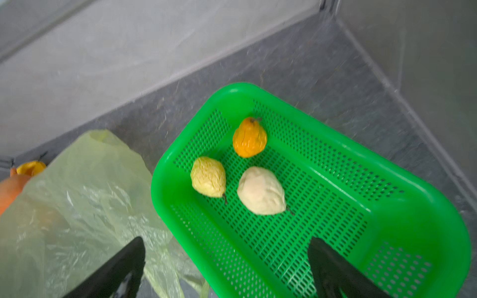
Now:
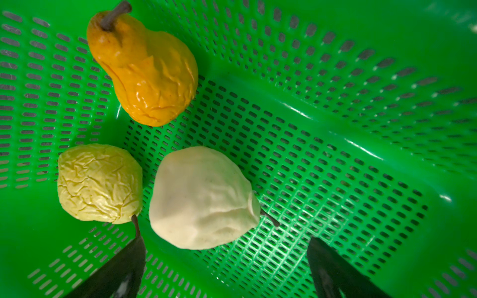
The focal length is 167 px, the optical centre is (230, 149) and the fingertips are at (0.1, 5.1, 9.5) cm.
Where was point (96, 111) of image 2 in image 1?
[212, 145]
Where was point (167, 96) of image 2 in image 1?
[256, 145]
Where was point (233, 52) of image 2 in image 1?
[283, 137]
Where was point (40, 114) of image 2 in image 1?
[200, 139]
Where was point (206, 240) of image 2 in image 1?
[264, 209]
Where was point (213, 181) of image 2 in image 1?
[271, 184]
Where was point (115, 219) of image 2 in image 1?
[216, 192]
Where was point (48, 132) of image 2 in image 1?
[197, 147]
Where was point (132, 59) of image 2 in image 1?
[253, 131]
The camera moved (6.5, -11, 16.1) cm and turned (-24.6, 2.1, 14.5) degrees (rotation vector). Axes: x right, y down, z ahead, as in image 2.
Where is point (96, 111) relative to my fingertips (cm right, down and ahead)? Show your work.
Match in image 1: (212, 145)
Lens distortion: small
Without the rotation = (212, 145) rotated by (24.6, -2.1, -14.5) degrees = (193, 75)
Parallax in x = 193 − 96 = 97 px
Pixels from centre = 193 − 230 = -37 px
Depth = (focal length × move right − pixels from centre × move ahead) / parallax = (167 × 6.5 − (-37) × 16.1) / 97 = (1085.5 − (-595.7)) / 97 = 1681.2 / 97 = 17.3 cm
Right of the camera ≈ -13.8 cm
Down from the camera ≈ -3.7 cm
From the fingertips = (right, down, depth) − fingertips = (-13.8, -3.7, 17.3) − (0.1, 5.1, 9.5) = (-13.9, -8.8, 7.8) cm
Would closing now pinch that exact spot? no
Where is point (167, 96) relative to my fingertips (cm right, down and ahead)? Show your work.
Match in image 1: (256, 145)
Lens distortion: small
Without the rotation = (256, 145) rotated by (24.6, -2.1, -14.5) degrees = (241, 62)
Parallax in x = 241 − 167 = 74 px
Pixels from centre = 241 − 230 = 11 px
Depth = (focal length × move right − pixels from centre × move ahead) / parallax = (167 × 6.5 − 11 × 16.1) / 74 = (1085.5 − 177.1) / 74 = 908.4 / 74 = 12.3 cm
Right of the camera ≈ -4.6 cm
Down from the camera ≈ -3.6 cm
From the fingertips = (right, down, depth) − fingertips = (-4.6, -3.6, 12.3) − (0.1, 5.1, 9.5) = (-4.7, -8.7, 2.8) cm
Would closing now pinch that exact spot? no
